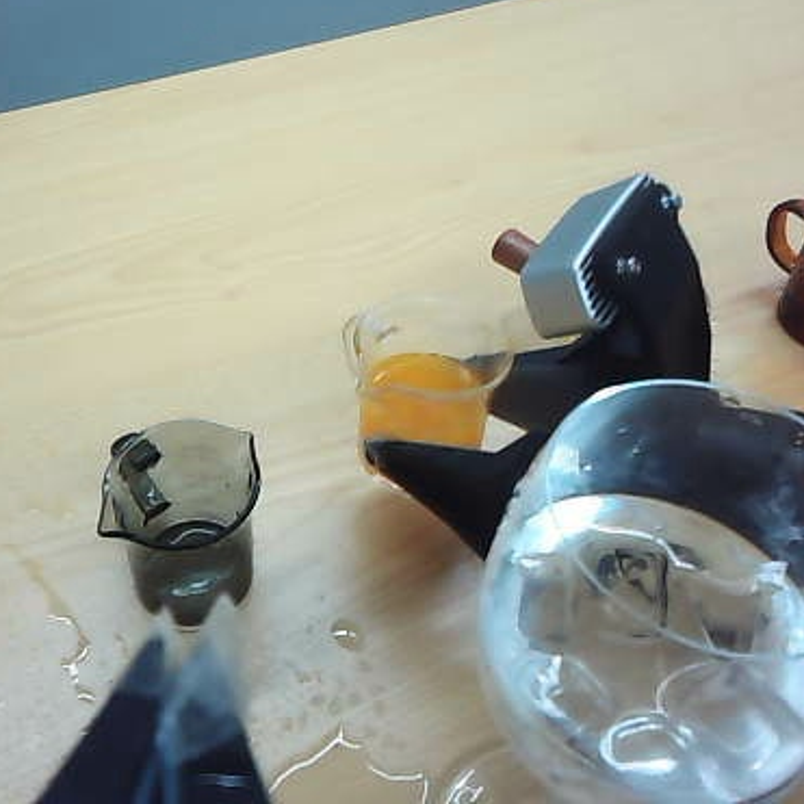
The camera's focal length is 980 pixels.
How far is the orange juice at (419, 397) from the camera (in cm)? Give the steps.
True size: about 4.7 cm
Endpoints: (360, 393), (485, 402)
Size in the image = sqrt((485 - 360)^2 + (402 - 393)^2) = 125 px
Depth = focal length * true size / size in the image = 980 * 4.7 / 125 = 36.8 cm
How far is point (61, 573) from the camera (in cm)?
40.9
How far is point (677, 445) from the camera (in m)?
0.213
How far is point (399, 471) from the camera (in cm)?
36.5
